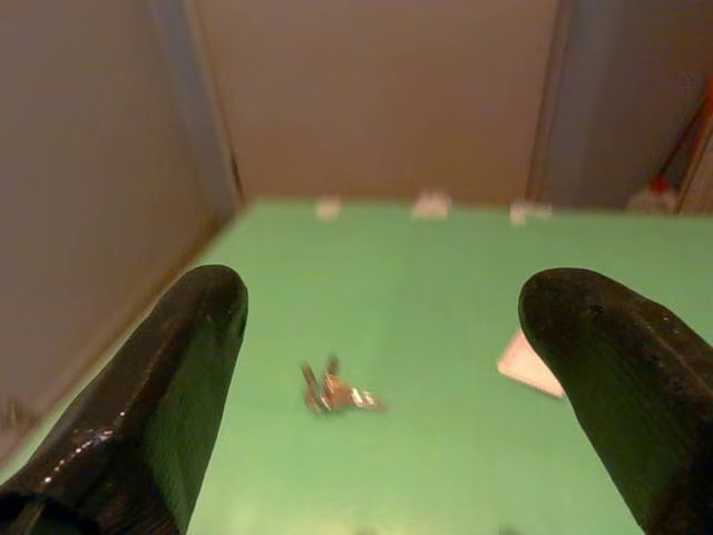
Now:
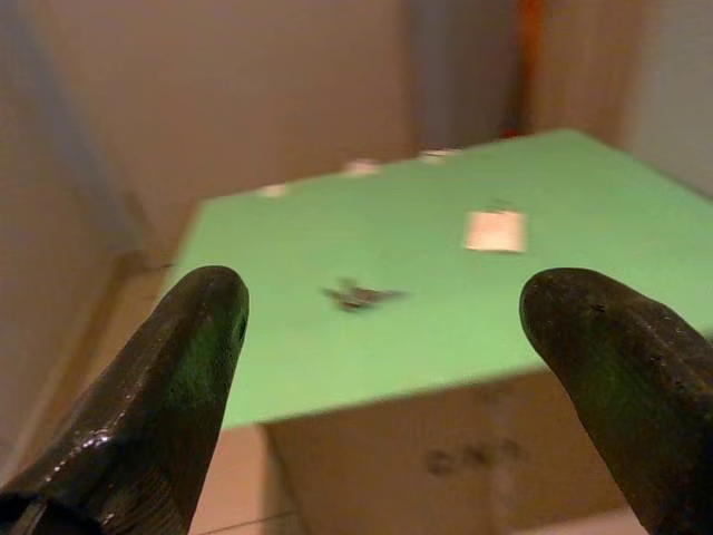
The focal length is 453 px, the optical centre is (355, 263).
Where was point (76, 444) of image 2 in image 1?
on the gripper
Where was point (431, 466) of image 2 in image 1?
out of view
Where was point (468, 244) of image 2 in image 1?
[501, 363]
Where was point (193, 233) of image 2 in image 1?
[224, 238]
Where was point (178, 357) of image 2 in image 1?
on the gripper
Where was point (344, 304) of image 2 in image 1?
[310, 397]
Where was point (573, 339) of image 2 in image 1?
on the gripper
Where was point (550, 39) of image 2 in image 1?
out of view
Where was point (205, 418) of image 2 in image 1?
on the gripper
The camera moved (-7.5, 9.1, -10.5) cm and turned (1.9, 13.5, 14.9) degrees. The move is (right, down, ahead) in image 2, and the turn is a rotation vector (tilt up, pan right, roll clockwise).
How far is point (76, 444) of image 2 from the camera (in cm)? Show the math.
In image 1: it moves with the camera, so can't triangulate
Estimated depth: about 5.5 cm
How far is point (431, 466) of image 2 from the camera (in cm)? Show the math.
In image 1: out of view, so can't triangulate
Estimated depth: about 55.2 cm
